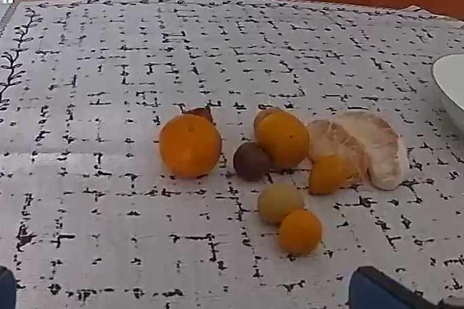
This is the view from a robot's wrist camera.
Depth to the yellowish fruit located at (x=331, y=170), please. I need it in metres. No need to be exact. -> It's 0.32 m away.
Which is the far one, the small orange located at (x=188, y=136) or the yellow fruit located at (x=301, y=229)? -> the small orange
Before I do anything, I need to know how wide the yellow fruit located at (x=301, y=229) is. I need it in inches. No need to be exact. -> 1 in wide.
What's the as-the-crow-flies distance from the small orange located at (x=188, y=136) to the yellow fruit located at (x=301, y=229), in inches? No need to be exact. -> Around 4 in.
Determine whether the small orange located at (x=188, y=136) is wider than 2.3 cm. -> yes
